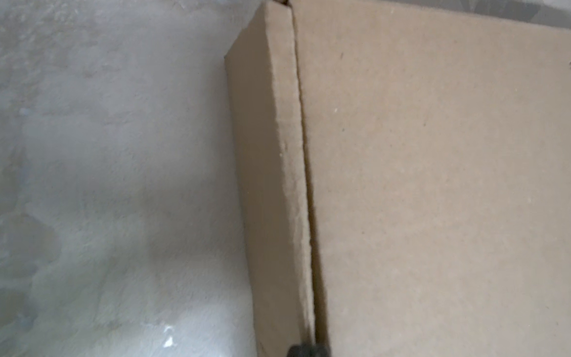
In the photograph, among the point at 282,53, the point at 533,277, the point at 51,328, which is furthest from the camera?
the point at 533,277

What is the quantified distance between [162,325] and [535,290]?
159 mm

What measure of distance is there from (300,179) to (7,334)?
105 millimetres

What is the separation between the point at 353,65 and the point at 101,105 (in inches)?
3.49

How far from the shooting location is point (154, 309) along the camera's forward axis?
0.128 meters

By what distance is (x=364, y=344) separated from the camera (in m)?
0.101

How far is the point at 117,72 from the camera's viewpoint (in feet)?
0.404

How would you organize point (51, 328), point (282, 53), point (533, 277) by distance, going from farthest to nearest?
point (533, 277) > point (51, 328) > point (282, 53)

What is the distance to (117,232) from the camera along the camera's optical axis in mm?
123

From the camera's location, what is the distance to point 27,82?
11.3 cm

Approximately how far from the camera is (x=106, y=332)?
12.2 centimetres

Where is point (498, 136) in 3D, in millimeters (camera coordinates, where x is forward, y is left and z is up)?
(130, -89, 17)

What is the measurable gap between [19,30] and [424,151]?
14.0 cm

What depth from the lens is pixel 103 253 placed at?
12.2 cm

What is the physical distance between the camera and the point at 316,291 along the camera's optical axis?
0.097 meters

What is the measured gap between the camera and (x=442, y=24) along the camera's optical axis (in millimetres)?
119

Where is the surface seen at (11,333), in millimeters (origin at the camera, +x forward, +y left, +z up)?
(111, 87, -47)

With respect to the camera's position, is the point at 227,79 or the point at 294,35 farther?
the point at 227,79

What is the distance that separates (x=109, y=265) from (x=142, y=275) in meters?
0.012

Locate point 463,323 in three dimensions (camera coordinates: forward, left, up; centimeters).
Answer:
(12.0, -6.8, -5.1)

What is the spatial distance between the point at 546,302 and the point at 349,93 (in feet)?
0.441

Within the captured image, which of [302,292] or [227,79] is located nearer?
[302,292]

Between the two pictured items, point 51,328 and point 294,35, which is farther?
point 51,328
